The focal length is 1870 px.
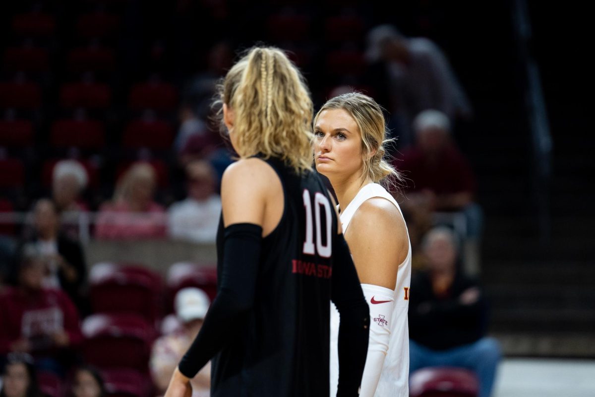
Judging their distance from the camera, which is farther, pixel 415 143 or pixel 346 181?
pixel 415 143

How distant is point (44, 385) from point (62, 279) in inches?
88.7

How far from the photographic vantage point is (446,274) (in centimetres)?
1284

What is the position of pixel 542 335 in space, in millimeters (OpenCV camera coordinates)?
(2018, 1126, 15430)

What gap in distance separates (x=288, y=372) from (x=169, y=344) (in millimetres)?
8018

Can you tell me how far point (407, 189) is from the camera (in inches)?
608

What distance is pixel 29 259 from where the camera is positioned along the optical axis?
43.5ft

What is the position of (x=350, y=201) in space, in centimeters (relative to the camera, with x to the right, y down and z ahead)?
(15, 1, 542)

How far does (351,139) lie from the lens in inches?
204

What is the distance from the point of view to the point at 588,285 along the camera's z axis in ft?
53.7

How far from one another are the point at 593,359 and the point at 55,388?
15.4 ft

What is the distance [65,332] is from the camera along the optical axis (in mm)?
13172

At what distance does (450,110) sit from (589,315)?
3.34 m

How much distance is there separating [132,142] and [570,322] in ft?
19.9

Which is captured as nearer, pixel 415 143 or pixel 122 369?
pixel 122 369

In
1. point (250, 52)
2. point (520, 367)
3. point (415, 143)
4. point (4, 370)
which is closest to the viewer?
point (250, 52)

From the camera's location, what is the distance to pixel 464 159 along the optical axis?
18.7m

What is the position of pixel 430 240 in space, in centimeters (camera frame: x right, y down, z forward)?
(91, 29, 1284)

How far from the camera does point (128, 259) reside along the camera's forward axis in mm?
15641

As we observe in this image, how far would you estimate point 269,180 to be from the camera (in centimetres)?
441

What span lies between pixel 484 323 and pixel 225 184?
8407mm

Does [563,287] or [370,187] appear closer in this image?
[370,187]

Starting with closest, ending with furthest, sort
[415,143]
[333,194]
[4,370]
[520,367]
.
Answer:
1. [333,194]
2. [4,370]
3. [520,367]
4. [415,143]
